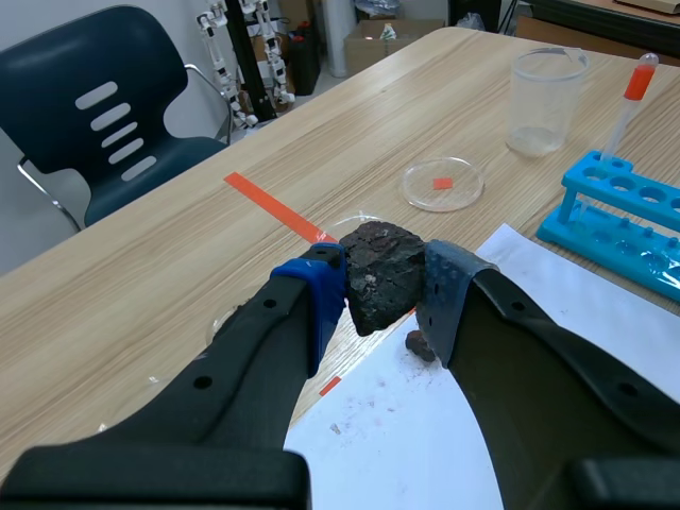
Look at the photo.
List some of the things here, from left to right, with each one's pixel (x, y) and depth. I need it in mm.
- dark blue chair: [90, 95]; 968 mm
- clear petri dish: [147, 390]; 346 mm
- orange tape strip: [298, 223]; 461 mm
- clear petri dish: [337, 230]; 445 mm
- cardboard box: [363, 48]; 2055 mm
- white paper sheet: [397, 431]; 293 mm
- orange tape strip: [444, 183]; 469 mm
- clear petri dish: [449, 184]; 467 mm
- clear plastic cup: [546, 83]; 417 mm
- blue test tube rack: [646, 256]; 344 mm
- plastic dropper: [647, 64]; 276 mm

